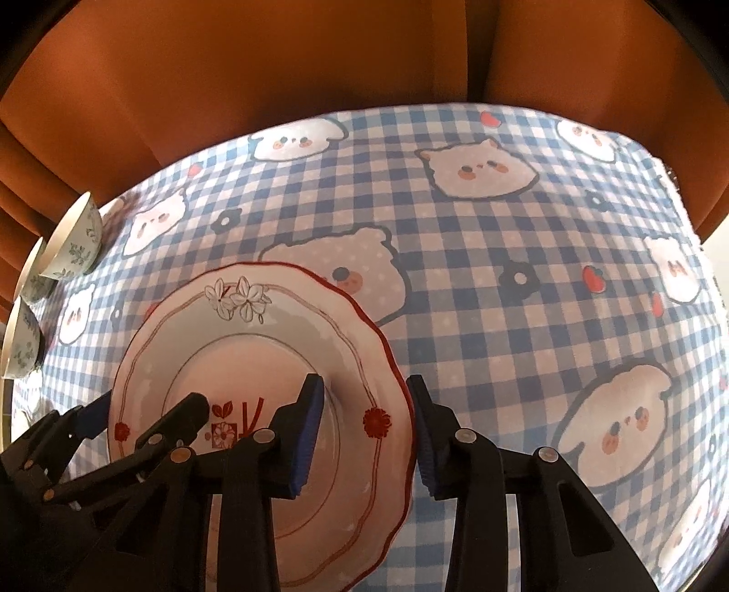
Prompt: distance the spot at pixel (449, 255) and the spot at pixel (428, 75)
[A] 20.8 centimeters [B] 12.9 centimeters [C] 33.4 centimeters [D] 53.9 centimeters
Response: [A]

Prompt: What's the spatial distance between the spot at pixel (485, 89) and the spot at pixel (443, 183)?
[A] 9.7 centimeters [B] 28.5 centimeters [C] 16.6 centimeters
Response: [C]

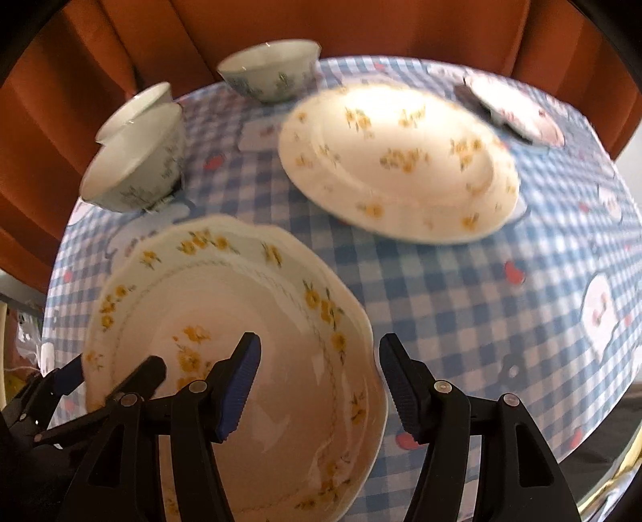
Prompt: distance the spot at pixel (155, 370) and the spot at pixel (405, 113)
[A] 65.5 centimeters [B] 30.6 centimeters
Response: [B]

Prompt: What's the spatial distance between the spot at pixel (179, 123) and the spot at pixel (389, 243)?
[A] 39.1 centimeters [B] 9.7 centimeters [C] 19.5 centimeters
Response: [C]

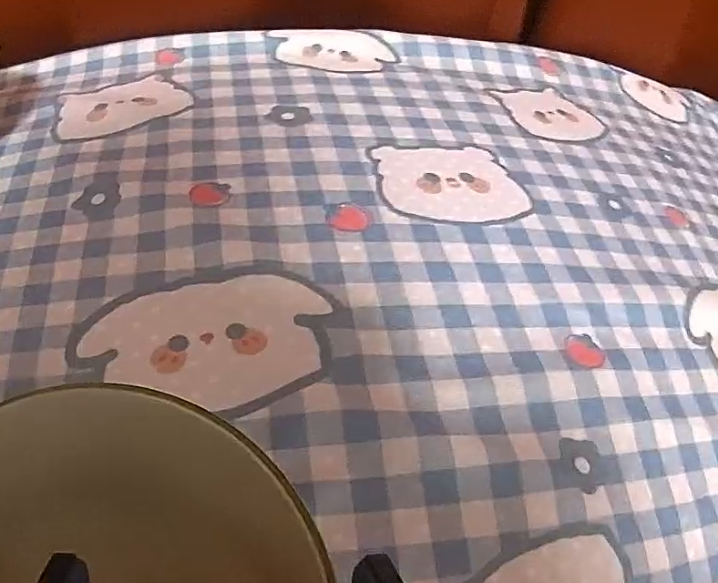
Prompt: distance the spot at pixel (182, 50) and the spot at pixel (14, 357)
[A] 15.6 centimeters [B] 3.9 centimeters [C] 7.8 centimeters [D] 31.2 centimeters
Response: [D]

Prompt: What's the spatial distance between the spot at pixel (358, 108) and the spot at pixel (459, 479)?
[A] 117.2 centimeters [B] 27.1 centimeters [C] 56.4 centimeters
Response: [B]

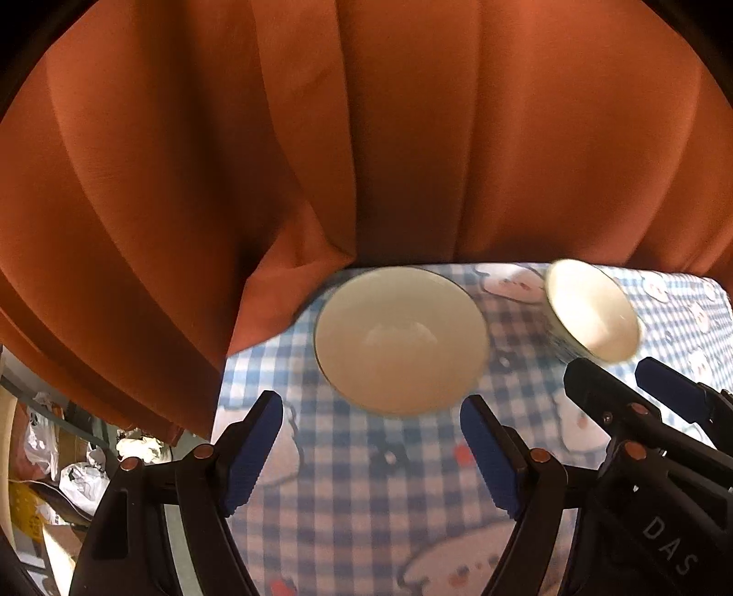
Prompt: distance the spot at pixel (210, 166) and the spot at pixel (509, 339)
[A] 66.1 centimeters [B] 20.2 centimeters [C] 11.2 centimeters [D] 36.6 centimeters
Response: [D]

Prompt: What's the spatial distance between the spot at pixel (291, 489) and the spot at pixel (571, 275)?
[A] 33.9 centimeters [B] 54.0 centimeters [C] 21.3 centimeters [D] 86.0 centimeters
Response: [A]

